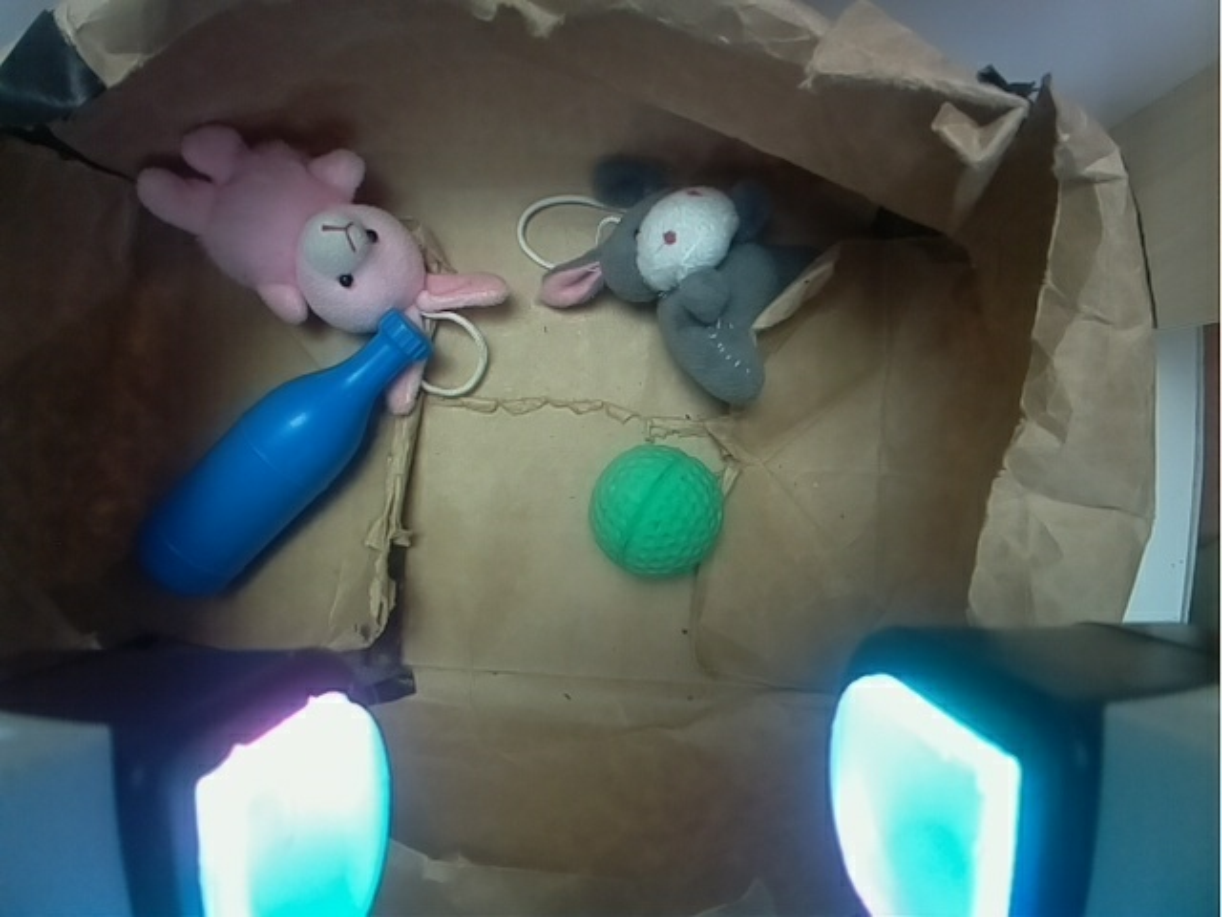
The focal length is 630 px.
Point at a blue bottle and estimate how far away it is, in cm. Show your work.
Location: (184, 533)
Edges: (156, 580), (411, 325)
Apparent size = sqrt((411 - 156)^2 + (580 - 325)^2) = 361 px
True size ≈ 10.7 cm
Distance from the camera = focal length * true size / apparent size = 630 * 10.7 / 361 = 18.7 cm
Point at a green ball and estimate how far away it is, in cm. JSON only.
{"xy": [655, 505], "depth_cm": 17.5}
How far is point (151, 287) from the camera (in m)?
0.18
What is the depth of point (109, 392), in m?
0.17
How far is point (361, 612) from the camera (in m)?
0.20
